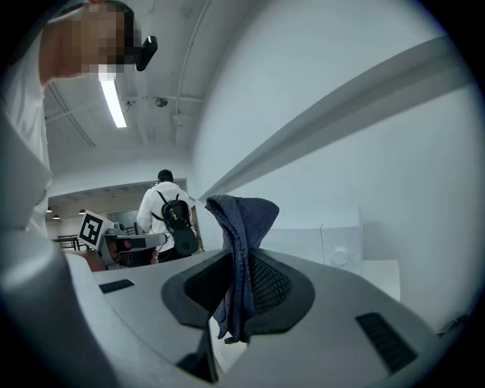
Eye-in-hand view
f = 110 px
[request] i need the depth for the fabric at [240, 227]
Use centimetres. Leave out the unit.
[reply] 9.1
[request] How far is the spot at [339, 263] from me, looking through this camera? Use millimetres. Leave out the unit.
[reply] 210
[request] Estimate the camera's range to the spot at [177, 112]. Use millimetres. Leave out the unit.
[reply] 1803
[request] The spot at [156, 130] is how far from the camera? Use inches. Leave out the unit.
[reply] 91.3
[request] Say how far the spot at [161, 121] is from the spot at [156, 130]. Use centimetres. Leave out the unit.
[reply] 36.2
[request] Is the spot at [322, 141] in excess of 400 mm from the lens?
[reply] yes
